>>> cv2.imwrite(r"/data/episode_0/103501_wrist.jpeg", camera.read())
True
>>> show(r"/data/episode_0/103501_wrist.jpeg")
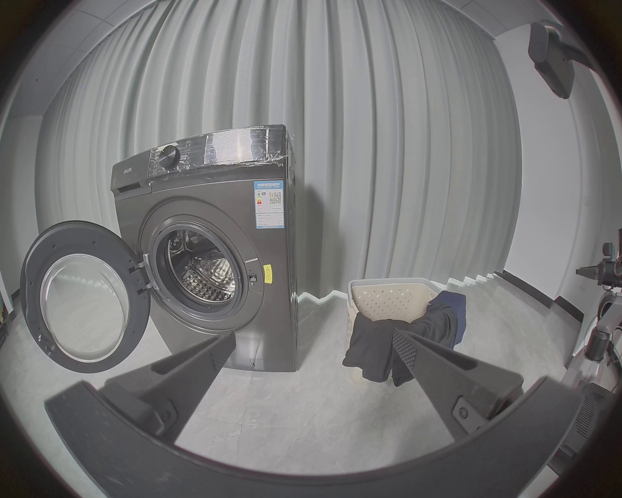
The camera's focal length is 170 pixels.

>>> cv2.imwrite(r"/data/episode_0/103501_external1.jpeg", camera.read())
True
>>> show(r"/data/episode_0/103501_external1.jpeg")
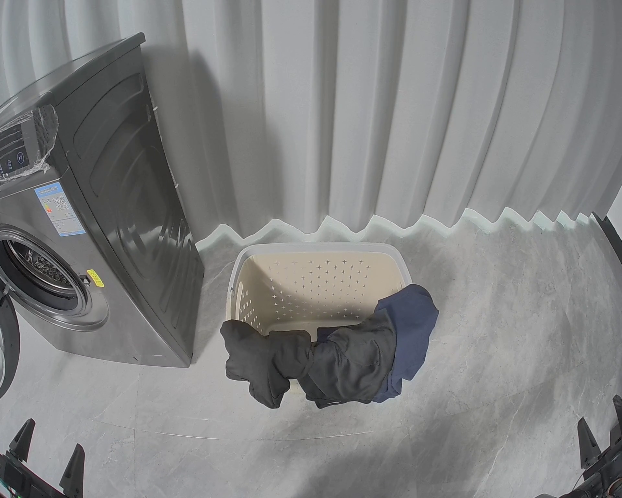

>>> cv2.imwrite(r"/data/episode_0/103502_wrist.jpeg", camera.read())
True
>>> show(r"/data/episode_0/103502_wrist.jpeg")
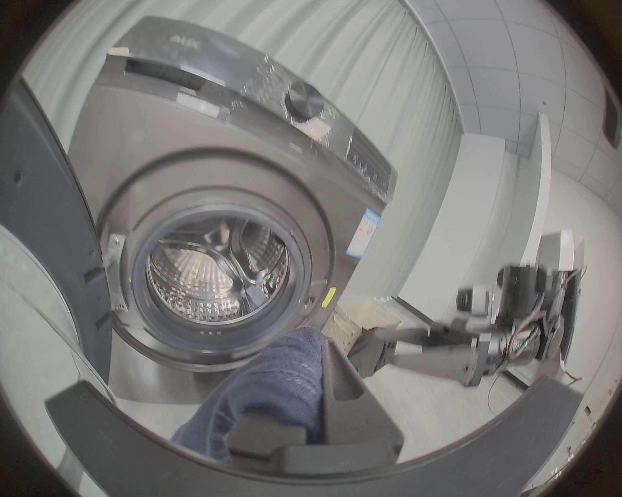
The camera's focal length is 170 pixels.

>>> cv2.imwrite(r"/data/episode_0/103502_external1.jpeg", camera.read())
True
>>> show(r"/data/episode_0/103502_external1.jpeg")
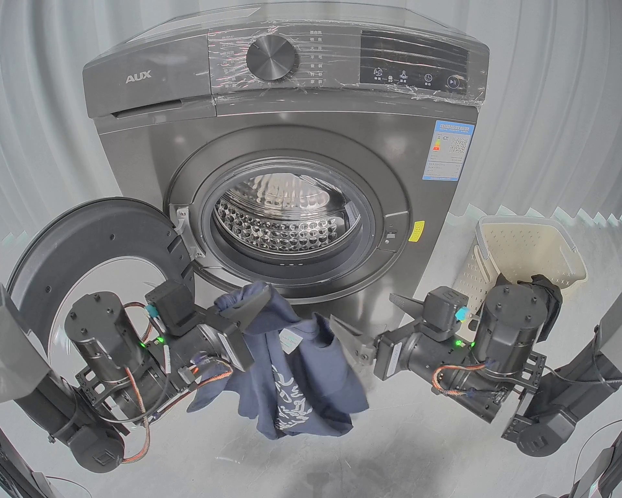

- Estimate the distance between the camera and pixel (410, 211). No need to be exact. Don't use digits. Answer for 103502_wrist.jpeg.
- One thousand five hundred fifteen millimetres
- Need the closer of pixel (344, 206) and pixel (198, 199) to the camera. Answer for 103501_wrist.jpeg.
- Pixel (198, 199)
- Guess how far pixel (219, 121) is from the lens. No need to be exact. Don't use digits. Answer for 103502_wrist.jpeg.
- One hundred sixty-four millimetres
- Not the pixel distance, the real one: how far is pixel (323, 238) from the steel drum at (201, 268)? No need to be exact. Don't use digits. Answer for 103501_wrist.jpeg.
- Six hundred sixty millimetres
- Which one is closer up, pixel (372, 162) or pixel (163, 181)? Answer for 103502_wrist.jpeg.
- Pixel (163, 181)
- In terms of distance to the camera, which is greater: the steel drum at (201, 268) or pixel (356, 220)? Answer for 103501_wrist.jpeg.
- Pixel (356, 220)
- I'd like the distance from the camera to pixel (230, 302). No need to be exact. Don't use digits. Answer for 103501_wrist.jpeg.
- Four hundred sixty-nine millimetres
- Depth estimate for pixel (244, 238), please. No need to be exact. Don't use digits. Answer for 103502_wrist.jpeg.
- Five hundred forty-three millimetres
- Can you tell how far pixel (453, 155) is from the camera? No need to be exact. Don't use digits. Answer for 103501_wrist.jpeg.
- Eight hundred fifteen millimetres
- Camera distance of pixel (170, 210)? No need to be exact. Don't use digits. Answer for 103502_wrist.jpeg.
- One hundred eighty-two millimetres
